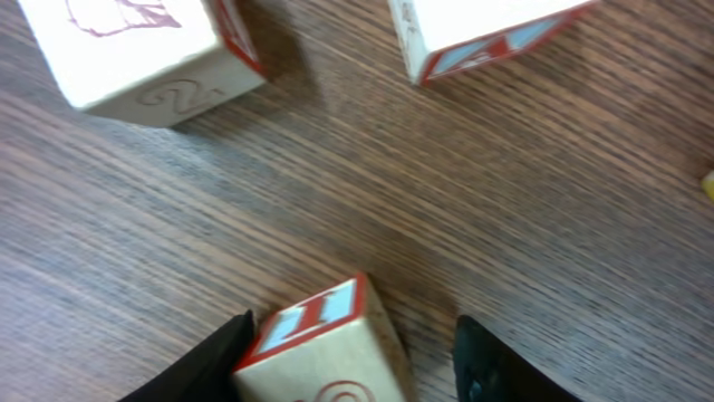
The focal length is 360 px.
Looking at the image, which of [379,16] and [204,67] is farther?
[379,16]

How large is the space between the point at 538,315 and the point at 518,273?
1.3 centimetres

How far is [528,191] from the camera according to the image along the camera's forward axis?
3.77 inches

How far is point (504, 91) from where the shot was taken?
94 mm

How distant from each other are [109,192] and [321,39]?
72 mm

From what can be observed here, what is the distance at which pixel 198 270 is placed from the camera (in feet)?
0.33

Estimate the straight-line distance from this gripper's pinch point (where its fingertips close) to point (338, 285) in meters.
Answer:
0.01

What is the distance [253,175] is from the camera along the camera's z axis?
98 millimetres

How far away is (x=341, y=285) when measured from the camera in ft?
0.32

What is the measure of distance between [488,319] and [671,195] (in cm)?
5.8

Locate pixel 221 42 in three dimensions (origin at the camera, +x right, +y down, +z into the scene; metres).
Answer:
(-0.025, -0.029, 0.067)

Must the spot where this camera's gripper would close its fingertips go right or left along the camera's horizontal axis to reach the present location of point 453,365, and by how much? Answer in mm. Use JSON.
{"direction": "right", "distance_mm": 28}

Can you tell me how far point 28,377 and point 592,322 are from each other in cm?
16.4

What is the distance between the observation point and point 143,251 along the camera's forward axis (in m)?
0.10

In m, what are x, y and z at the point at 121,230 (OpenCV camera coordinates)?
(-0.065, 0.009, 0.101)

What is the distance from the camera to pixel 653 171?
0.09 metres

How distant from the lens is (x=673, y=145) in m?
0.09

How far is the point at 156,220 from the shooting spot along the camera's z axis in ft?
0.33

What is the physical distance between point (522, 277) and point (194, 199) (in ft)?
0.30

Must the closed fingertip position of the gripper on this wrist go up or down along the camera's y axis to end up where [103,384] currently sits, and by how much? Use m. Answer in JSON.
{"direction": "down", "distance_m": 0.020}

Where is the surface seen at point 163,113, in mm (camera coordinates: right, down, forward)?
(-46, -21, 86)

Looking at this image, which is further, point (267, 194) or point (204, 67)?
point (267, 194)

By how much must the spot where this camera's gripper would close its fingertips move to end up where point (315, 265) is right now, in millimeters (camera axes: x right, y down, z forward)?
(-10, -17, 5)

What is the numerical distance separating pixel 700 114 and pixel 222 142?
0.12 metres
